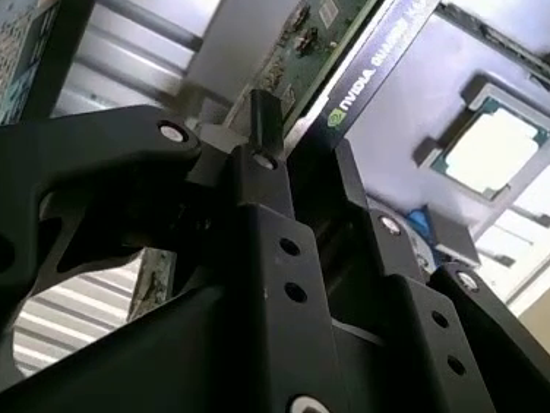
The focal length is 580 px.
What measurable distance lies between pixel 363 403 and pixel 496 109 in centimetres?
27.4

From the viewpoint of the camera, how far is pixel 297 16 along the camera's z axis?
0.508 feet

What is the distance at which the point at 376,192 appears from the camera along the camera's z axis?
36.3 centimetres

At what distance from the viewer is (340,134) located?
137 mm

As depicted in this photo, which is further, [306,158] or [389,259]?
[306,158]

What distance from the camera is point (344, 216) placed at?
0.126 meters

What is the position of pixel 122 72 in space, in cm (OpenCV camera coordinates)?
(-8.8, -7.7, 32.7)

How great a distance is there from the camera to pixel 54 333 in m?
0.455

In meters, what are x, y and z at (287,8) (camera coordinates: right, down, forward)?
(0.007, -0.106, 0.300)

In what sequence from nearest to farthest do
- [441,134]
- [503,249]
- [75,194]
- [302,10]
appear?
[75,194]
[302,10]
[441,134]
[503,249]

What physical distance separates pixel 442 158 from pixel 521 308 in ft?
0.529

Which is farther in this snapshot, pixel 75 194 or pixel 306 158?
pixel 306 158

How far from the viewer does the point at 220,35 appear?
31.0cm

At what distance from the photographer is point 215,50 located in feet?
1.032

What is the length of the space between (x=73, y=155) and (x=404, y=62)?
0.257m

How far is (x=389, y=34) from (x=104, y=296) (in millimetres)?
358

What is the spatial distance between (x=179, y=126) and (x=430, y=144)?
25.7cm

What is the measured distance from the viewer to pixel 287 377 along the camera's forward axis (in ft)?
0.220

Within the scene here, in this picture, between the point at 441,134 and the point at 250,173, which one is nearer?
the point at 250,173

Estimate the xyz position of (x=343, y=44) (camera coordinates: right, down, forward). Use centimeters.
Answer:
(1.5, -3.6, 12.5)

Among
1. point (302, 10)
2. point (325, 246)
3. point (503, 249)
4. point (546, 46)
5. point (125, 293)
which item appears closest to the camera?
point (325, 246)

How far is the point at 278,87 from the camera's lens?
146mm

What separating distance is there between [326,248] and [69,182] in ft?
0.195
